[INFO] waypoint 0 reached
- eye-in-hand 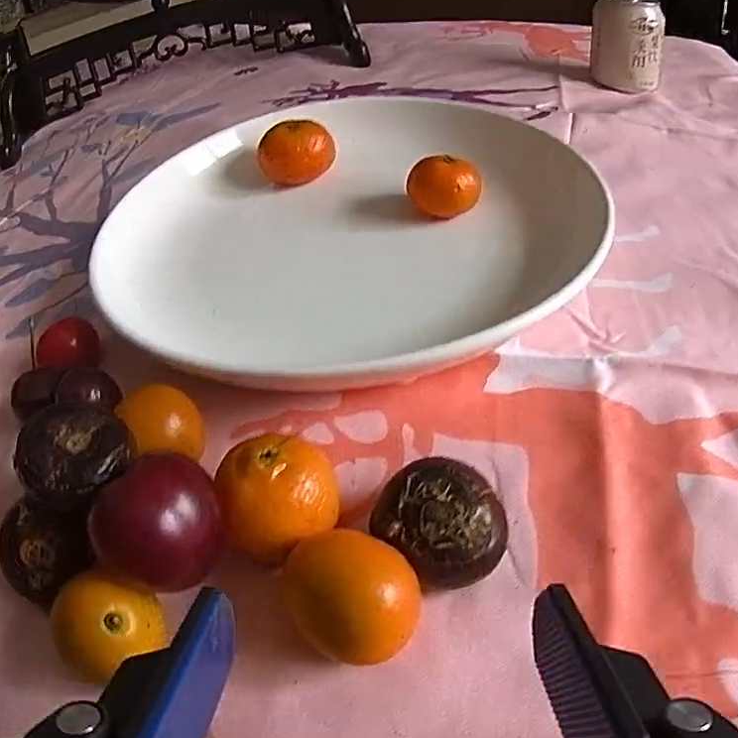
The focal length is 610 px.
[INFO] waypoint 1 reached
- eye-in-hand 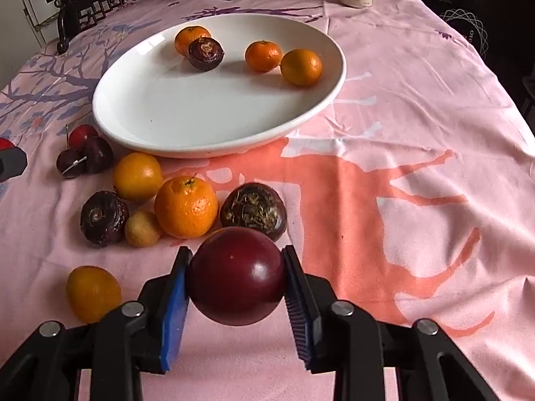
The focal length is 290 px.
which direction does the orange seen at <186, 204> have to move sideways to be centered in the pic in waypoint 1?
Right
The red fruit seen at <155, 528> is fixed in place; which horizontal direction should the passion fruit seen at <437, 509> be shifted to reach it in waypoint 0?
Left
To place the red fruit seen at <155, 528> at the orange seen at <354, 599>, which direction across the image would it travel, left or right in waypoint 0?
Right
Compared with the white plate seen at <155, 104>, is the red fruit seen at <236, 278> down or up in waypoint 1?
Down
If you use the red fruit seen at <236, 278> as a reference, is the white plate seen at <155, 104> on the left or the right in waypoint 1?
Left
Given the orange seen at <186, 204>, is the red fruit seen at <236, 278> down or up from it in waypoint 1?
Down
